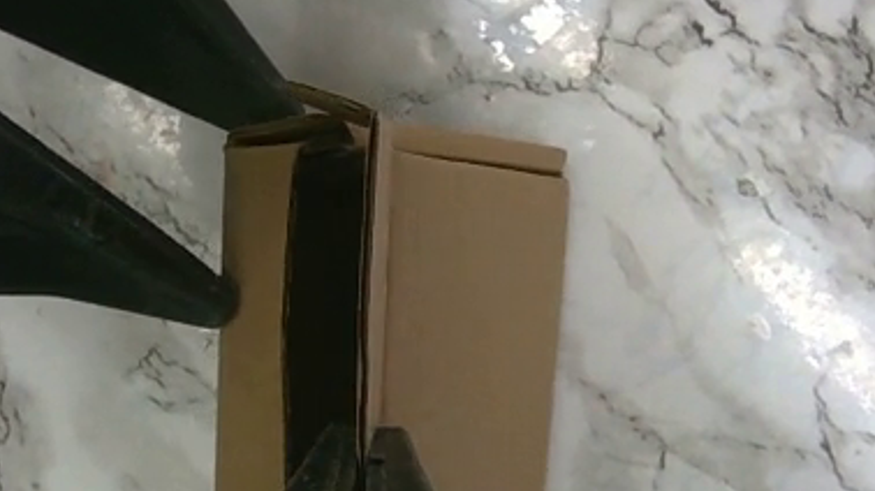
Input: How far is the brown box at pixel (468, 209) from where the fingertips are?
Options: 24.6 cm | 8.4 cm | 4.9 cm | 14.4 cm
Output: 4.9 cm
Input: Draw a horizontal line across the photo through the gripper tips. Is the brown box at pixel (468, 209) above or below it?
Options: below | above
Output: above
